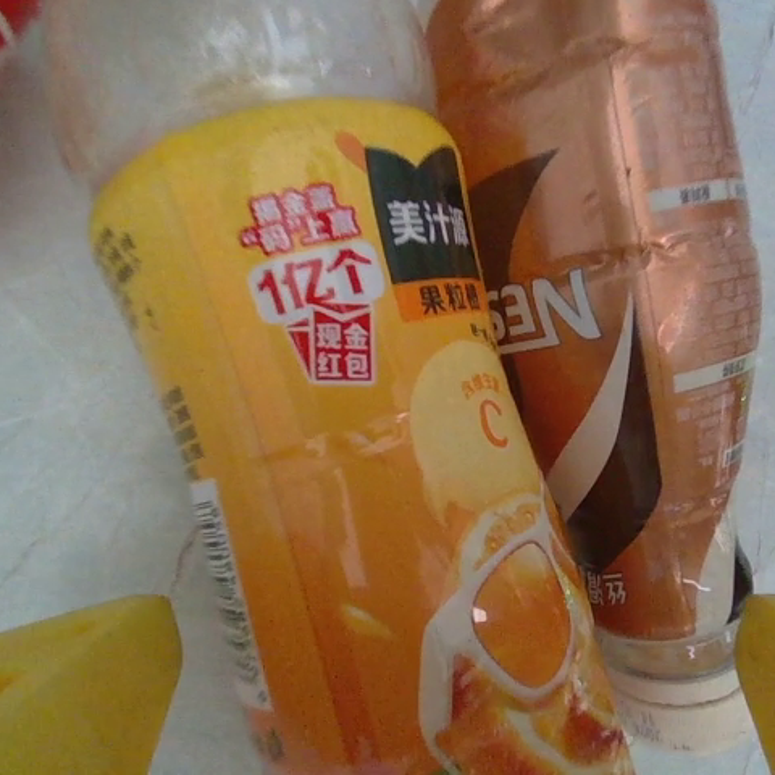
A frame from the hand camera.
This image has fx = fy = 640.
**Question:** Is this statement false or true: the brown-labelled bottle at (x=622, y=307) is not to the right of the yellow-labelled orange bottle at (x=347, y=435)?
**Answer:** false

**Question:** Is it wrong to say the yellow-labelled orange bottle at (x=347, y=435) isn't to the right of the brown-labelled bottle at (x=622, y=307)?
**Answer:** no

**Question:** Picture a shutter sliding up over the image from the bottom. Which gets covered first: the brown-labelled bottle at (x=622, y=307) or the yellow-labelled orange bottle at (x=347, y=435)?
**Answer:** the yellow-labelled orange bottle

